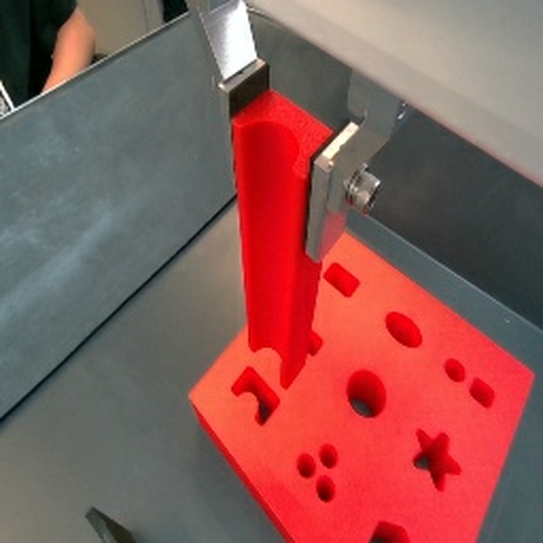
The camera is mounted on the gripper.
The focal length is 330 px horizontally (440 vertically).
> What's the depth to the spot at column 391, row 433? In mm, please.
Around 281 millimetres
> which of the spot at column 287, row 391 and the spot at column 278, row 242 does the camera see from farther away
The spot at column 287, row 391
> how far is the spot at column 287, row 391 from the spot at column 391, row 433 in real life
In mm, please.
Around 93 millimetres
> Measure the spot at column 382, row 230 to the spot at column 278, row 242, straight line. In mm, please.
Around 346 millimetres
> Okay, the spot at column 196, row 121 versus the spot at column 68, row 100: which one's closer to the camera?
The spot at column 68, row 100
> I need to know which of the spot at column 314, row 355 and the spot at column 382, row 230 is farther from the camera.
The spot at column 382, row 230
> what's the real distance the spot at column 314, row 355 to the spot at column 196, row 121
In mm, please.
Around 317 millimetres
